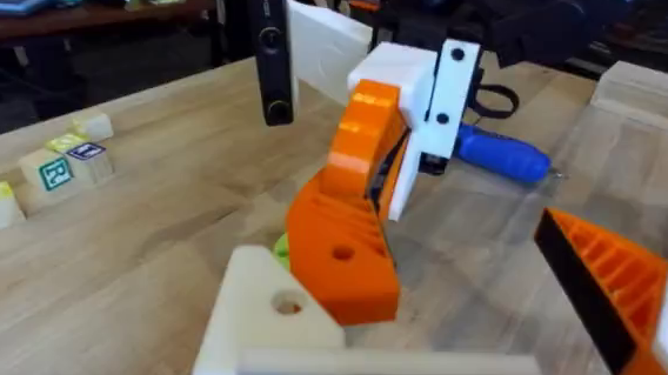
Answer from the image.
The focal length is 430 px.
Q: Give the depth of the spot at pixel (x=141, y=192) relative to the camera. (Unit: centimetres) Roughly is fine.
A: ~46 centimetres
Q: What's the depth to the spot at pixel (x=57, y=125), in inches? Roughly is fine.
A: ~22 inches
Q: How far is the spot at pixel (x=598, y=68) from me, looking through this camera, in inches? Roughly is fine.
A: ~63 inches
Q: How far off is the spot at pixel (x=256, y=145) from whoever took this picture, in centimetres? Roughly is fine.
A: ~55 centimetres
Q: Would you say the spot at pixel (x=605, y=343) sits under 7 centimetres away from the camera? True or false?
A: false
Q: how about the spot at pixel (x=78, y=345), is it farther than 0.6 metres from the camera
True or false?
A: false
